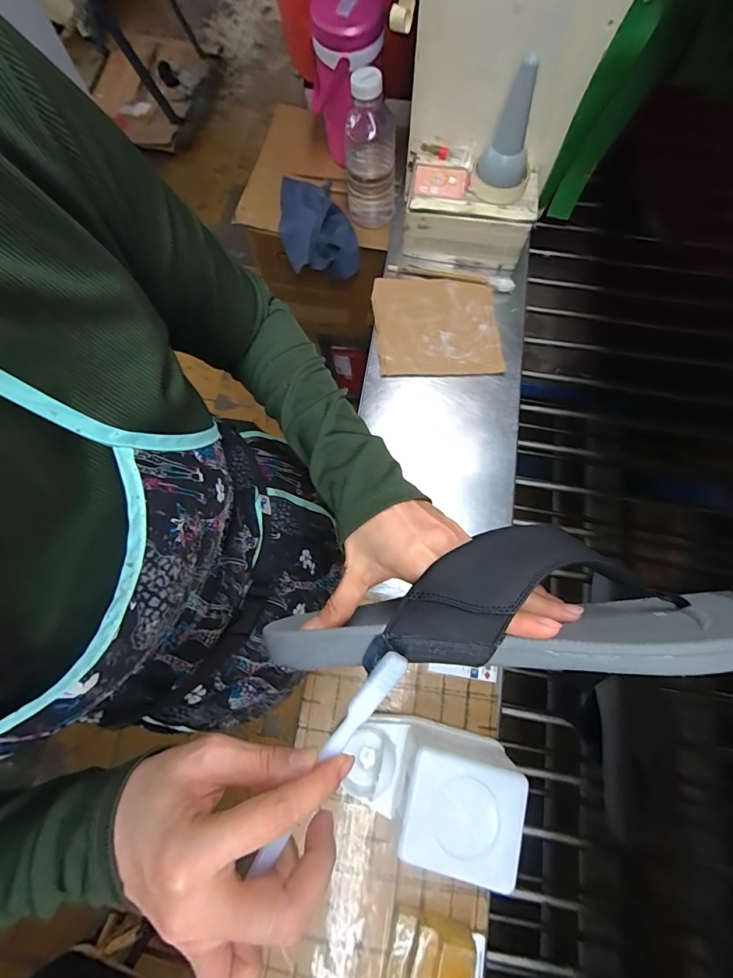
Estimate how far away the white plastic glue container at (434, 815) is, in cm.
42.4
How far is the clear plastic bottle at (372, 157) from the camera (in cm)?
71.6
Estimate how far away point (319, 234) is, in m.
0.80
